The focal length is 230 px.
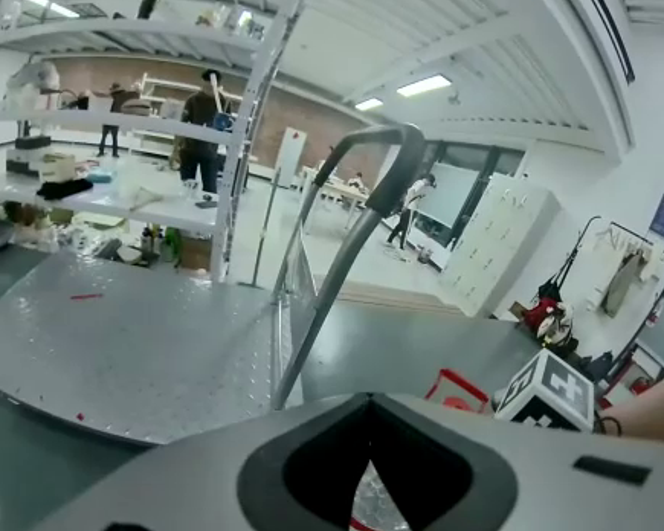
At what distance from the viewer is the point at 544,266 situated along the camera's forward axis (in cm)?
214.6

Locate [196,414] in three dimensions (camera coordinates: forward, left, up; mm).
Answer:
(448, 327, -337)

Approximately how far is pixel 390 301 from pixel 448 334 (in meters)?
0.686

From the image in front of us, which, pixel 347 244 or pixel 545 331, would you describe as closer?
pixel 347 244

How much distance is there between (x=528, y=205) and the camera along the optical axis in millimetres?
2104

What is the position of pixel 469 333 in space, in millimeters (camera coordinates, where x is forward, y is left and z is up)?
(1454, -994, -495)

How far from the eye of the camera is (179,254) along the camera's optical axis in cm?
136.0

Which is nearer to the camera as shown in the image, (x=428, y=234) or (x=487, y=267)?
(x=487, y=267)

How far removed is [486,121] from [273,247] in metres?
4.085

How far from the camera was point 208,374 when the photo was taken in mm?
555

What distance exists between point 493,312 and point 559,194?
182.2 centimetres

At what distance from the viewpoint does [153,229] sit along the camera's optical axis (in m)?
1.373

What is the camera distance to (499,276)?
2.353 m

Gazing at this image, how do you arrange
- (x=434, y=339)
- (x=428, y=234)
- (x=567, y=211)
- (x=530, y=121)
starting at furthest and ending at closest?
(x=428, y=234) > (x=530, y=121) > (x=567, y=211) > (x=434, y=339)

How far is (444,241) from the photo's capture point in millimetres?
4157

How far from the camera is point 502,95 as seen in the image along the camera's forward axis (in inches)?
86.84

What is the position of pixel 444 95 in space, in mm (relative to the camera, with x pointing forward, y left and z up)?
(3075, -1765, 2869)

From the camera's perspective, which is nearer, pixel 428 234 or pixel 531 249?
pixel 531 249

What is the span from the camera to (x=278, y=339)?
75.1 centimetres

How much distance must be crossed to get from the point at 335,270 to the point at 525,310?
9.903 feet

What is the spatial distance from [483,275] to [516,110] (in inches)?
98.27

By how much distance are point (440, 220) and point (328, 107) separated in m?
3.719

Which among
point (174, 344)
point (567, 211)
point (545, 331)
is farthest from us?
point (567, 211)
